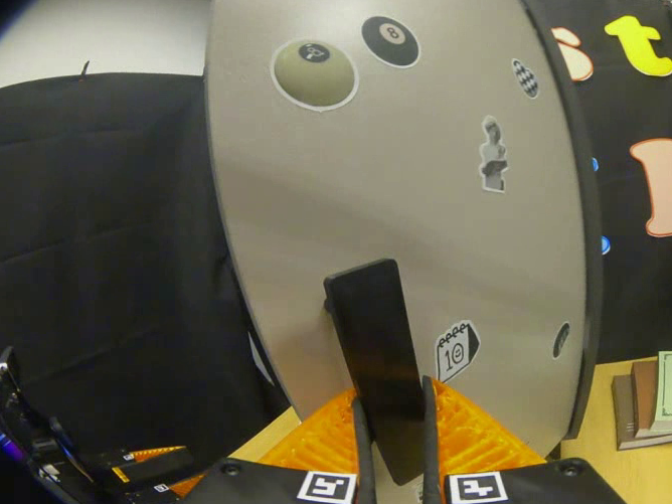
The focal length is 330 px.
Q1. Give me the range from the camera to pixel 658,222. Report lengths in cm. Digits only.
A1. 48.4

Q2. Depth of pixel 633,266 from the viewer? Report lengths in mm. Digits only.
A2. 553

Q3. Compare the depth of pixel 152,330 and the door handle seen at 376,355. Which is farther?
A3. pixel 152,330

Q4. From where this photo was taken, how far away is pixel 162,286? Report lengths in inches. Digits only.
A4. 21.7

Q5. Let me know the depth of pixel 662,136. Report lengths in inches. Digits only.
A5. 16.3

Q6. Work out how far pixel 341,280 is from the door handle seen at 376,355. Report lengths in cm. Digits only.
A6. 3.9

